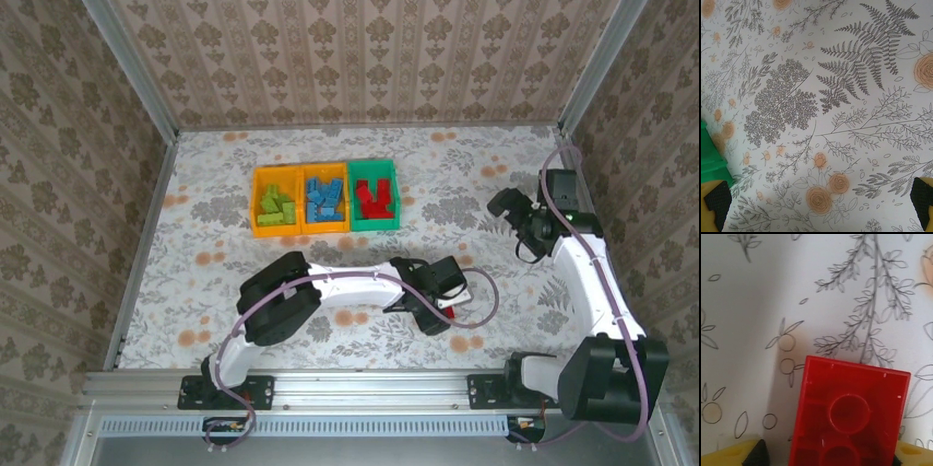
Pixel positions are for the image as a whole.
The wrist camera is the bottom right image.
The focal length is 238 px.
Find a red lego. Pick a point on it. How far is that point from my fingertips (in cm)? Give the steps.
Where the fingertips would meet: pixel (822, 451), depth ≈ 9.4 cm
Red lego: pixel (846, 436), depth ≈ 7.5 cm
Forward = object depth - fingertip depth = 7.5 - 9.4 = -1.9 cm
Right of the fingertips ≈ 0.7 cm
Down from the fingertips ≈ -1.1 cm
Total distance = √(forward² + right² + down²) = √((-1.9)² + 0.7² + (-1.1)²) = 2.3 cm
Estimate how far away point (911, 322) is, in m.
0.093
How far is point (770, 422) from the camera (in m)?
0.094
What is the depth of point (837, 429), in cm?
7.2
